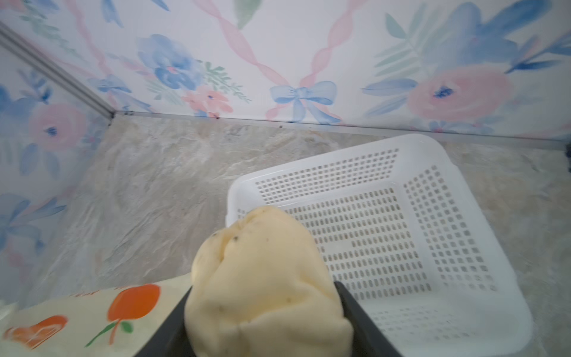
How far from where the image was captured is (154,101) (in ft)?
1.95

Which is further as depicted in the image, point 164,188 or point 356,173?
point 164,188

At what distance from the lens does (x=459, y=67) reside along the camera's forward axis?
1.018 ft

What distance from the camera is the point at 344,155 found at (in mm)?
342

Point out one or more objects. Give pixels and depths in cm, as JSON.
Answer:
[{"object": "white basket", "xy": [324, 165], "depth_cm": 35.7}, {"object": "pear", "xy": [262, 278], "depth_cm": 6.9}]

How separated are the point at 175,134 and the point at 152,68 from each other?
6.48 inches

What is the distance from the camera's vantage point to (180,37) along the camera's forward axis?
39.1 cm

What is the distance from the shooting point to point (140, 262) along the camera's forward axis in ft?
1.52

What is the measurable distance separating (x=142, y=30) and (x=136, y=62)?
103mm

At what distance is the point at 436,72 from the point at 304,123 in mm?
269

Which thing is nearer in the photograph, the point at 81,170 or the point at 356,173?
the point at 356,173

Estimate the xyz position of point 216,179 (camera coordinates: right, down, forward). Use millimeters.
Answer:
(-141, 3, 502)

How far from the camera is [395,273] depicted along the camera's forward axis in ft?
1.14

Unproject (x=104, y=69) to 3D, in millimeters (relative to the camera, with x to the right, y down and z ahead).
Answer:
(-436, -265, 518)

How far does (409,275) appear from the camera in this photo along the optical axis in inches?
13.41

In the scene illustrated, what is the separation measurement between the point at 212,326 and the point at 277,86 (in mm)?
443

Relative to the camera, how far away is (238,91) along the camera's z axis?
483 millimetres

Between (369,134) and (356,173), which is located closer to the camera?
(356,173)
